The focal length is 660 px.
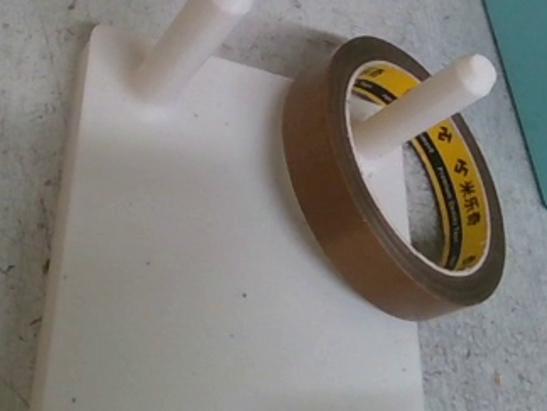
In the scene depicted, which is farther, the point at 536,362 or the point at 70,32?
the point at 536,362

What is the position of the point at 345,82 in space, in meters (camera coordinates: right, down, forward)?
(0.023, -0.040, 0.211)

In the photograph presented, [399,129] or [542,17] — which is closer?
[399,129]

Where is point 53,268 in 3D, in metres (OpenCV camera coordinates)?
(-0.058, 0.016, 0.175)

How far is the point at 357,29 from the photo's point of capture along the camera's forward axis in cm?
27.7

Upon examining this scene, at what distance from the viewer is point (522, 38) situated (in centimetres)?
30.4

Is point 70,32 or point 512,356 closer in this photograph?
point 70,32

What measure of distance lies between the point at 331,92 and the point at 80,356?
0.343ft

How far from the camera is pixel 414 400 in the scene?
8.47 inches

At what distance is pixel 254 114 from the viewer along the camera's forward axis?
0.713ft

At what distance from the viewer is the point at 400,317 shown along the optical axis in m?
0.216

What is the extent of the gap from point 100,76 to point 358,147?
0.091 m

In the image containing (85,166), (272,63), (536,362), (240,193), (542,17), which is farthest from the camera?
(542,17)

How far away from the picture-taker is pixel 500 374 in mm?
257

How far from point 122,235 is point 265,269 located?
0.045 m

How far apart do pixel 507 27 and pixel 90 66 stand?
21.3 cm

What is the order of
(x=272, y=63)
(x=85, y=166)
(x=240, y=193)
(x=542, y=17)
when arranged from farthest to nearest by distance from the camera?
(x=542, y=17)
(x=272, y=63)
(x=240, y=193)
(x=85, y=166)

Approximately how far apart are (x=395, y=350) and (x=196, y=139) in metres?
0.093

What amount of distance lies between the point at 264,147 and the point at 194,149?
0.082ft

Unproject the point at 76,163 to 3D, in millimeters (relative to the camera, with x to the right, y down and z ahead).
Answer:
(-54, -12, 181)

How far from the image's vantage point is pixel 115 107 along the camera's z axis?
0.630 ft

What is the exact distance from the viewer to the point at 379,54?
232 mm

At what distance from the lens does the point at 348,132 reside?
0.655 ft
